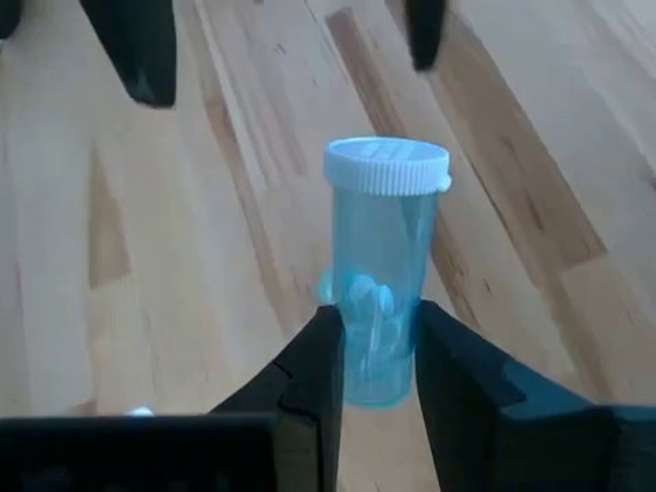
The estimated depth of the blue bottle at [381, 260] from the camera is 95 mm.
In this photo, of the point at [461, 436] and the point at [163, 383], the more distant one is the point at [163, 383].
A string stretched from the blue bottle at [381, 260] to the point at [198, 373] would measure 203 mm.
The point at [198, 373] sits 263 mm from the camera.
The z-distance from the camera to the point at [123, 179] is 317 mm.
The point at [468, 97] appears at a camera distance of 279 mm.
Taking depth into account, the point at [163, 383] and the point at [41, 373] are 87 mm apart.
By my estimate, the point at [41, 373] is 285 mm from the camera.
